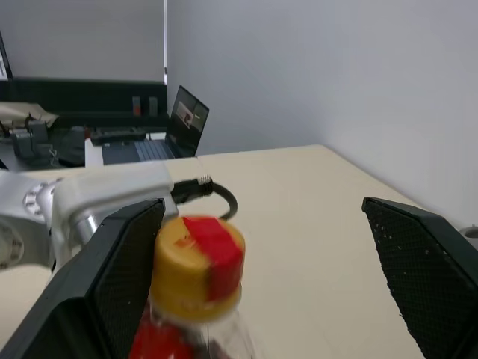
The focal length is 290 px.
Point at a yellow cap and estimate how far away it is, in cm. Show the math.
Location: (199, 250)
Edge pixels: (192, 321), (204, 216)
Apparent size = sqrt((204 - 192)^2 + (321 - 216)^2) = 106 px
True size ≈ 3.1 cm
Distance from the camera = focal length * true size / apparent size = 290 * 3.1 / 106 = 8.5 cm
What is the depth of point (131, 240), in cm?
7.5
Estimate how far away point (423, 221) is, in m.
0.07
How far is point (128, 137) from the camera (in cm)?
96.3
